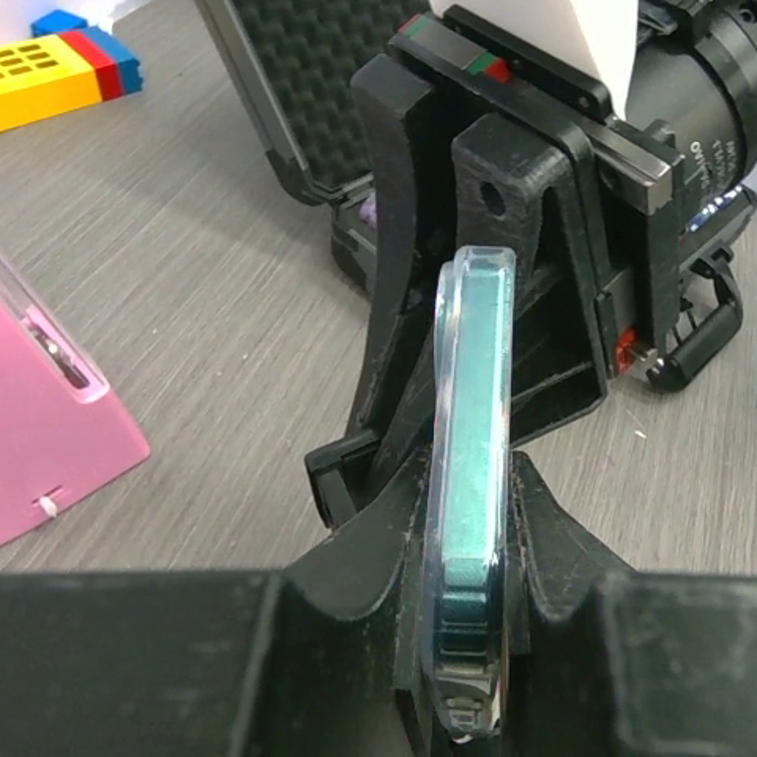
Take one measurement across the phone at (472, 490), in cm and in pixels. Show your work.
Actual size: about 1.1 cm
Edges: (428, 490), (507, 491)
Apparent size = sqrt((507 - 428)^2 + (491 - 490)^2) = 79 px
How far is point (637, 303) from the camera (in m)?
0.183
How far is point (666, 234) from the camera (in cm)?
15.6
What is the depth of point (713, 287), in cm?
56.2
